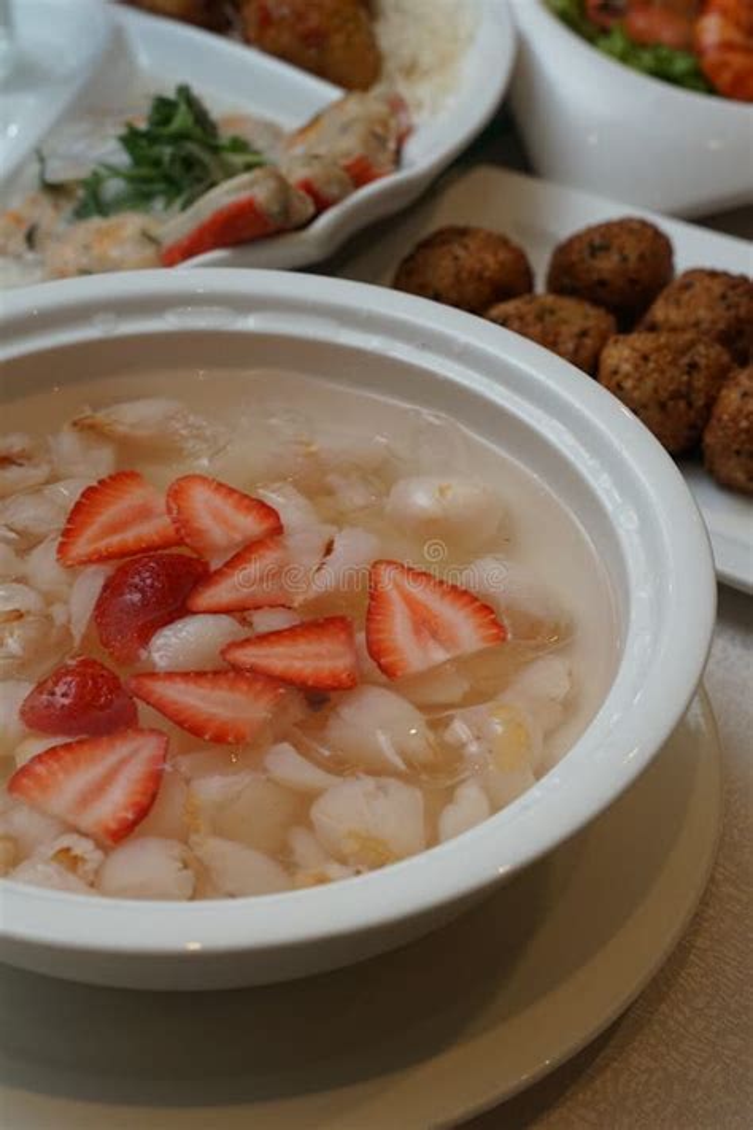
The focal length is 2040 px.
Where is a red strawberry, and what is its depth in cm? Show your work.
Location: (210, 701)
Opposite edges: (129, 688), (272, 709)
Span in pixels = sqrt((272 - 129)^2 + (709 - 688)^2) = 145 px
Actual span ≈ 3.1 cm
Distance from the camera = focal length * actual span / span in pixels = 2040 * 3.1 / 145 = 43.6 cm
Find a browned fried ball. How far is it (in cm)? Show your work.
Location: (466, 269)
Opposite edges: (397, 267), (532, 272)
Span in pixels = sqrt((532 - 397)^2 + (272 - 267)^2) = 135 px
Actual span ≈ 4.2 cm
Distance from the camera = focal length * actual span / span in pixels = 2040 * 4.2 / 135 = 63.5 cm
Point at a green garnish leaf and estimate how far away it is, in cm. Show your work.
Location: (166, 161)
Opposite edges: (75, 207), (240, 137)
Span in pixels = sqrt((240 - 75)^2 + (207 - 137)^2) = 179 px
Actual span ≈ 6.1 cm
Distance from the camera = focal length * actual span / span in pixels = 2040 * 6.1 / 179 = 69.5 cm
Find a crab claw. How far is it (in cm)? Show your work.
Location: (235, 215)
Opposite edges: (162, 243), (299, 191)
Span in pixels = sqrt((299 - 162)^2 + (243 - 191)^2) = 147 px
Actual span ≈ 4.5 cm
Distance from the camera = focal length * actual span / span in pixels = 2040 * 4.5 / 147 = 62.4 cm
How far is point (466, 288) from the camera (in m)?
0.626
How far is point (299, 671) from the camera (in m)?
0.451
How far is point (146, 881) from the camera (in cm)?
41.9
